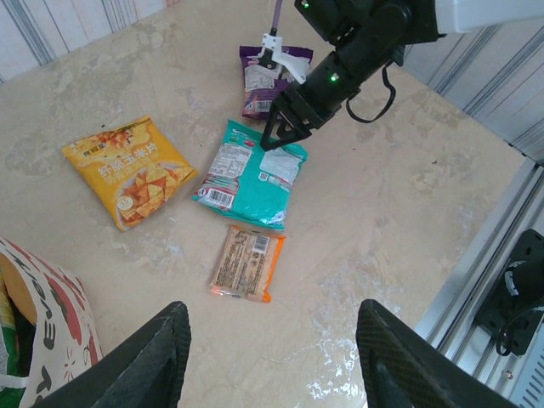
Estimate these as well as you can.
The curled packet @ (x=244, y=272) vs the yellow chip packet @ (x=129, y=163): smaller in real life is the curled packet.
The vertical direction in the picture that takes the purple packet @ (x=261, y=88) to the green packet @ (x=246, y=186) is down.
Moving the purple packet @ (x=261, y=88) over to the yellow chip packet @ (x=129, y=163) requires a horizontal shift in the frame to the left.
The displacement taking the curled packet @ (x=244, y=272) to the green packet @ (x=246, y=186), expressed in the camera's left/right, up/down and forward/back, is 1 mm to the right, 112 mm up and 33 mm forward.
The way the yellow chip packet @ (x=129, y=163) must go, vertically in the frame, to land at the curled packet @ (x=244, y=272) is down.
